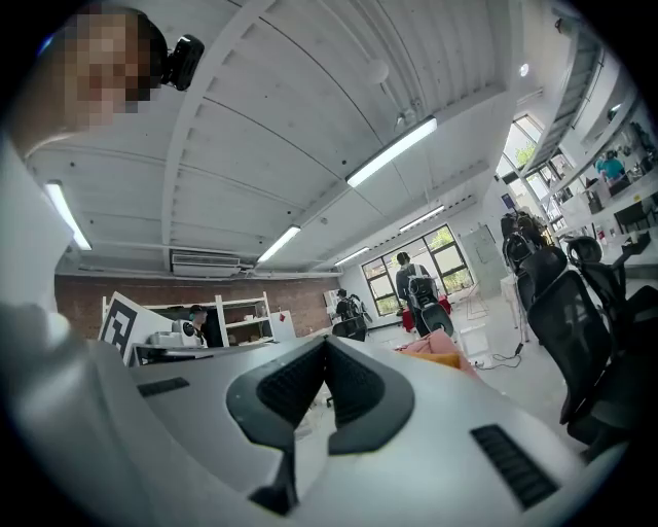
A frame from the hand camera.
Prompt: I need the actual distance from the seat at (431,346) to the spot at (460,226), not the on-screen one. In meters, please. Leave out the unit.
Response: 4.82

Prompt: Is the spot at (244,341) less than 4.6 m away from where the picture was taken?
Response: yes

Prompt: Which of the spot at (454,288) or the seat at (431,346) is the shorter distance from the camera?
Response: seat at (431,346)

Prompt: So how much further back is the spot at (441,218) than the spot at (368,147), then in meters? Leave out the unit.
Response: 2.62

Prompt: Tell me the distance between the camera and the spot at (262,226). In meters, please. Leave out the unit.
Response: 2.56

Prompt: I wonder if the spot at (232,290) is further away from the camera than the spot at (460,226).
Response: no

